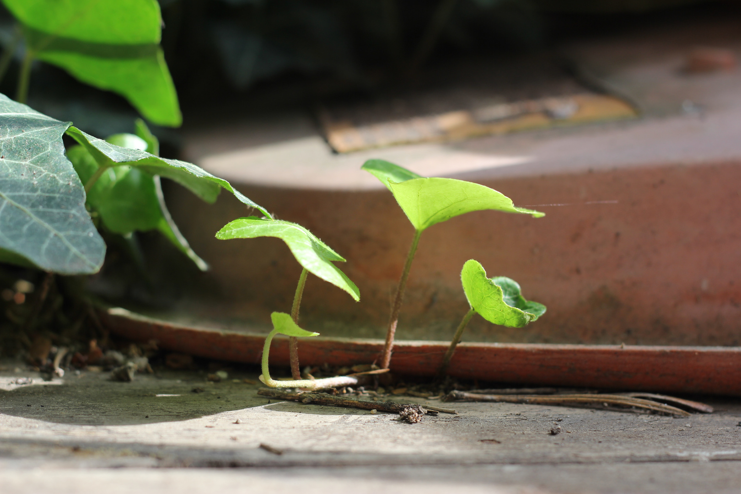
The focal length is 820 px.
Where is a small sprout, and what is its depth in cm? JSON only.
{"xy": [431, 212], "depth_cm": 20.4}
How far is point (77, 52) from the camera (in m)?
0.273
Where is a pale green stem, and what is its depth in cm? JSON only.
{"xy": [399, 303], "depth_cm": 21.5}
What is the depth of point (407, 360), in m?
0.228
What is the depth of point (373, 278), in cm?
25.3
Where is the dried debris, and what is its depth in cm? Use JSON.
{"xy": [587, 402], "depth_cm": 21.8}
